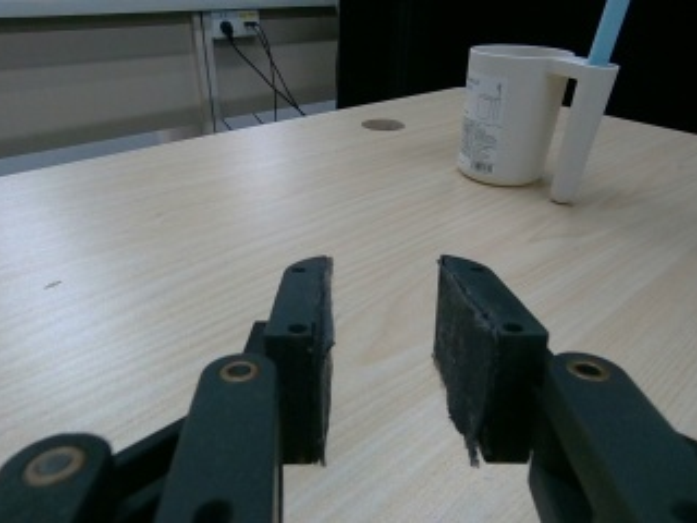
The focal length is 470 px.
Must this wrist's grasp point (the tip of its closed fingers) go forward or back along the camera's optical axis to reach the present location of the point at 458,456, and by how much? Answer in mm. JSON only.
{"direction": "forward", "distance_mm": 55}

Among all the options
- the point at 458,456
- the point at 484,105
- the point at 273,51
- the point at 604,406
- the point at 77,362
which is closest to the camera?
the point at 604,406

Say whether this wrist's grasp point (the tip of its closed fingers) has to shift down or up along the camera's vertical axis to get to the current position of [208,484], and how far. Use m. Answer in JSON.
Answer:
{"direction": "down", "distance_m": 0.017}

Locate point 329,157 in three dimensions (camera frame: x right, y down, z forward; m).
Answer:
(-0.017, -0.095, 0.434)

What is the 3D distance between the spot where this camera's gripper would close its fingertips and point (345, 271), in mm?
158

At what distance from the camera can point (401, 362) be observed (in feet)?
0.684

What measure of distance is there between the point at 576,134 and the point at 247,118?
5.323ft

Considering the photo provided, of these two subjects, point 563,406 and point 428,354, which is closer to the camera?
point 563,406

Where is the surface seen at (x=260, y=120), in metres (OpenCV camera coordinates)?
(-0.335, -0.534, 1.795)

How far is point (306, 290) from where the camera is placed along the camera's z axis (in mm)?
90

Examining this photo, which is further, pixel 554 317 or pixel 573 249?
pixel 573 249

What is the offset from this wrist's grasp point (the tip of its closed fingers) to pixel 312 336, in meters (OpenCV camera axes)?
(-0.015, 0.004, -0.038)

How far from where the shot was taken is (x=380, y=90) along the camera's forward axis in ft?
4.826

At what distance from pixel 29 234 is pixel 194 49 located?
1.455 m

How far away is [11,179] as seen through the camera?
1.246 ft

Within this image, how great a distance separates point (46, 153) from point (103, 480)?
1.701 m

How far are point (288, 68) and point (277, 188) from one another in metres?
1.542

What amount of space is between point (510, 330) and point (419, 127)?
1.568 ft

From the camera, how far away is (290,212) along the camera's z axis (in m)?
0.334

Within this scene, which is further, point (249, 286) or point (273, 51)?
point (273, 51)

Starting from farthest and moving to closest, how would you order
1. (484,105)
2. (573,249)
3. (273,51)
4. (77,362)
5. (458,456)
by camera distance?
1. (273,51)
2. (484,105)
3. (573,249)
4. (77,362)
5. (458,456)

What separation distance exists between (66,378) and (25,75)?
1.504 metres

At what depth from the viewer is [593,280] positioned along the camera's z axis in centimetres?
26.9

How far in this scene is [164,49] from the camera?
4.951ft

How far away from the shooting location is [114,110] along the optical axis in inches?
59.40

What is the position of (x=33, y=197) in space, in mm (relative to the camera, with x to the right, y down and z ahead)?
(-237, -48, 352)

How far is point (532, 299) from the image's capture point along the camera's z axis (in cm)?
25.1
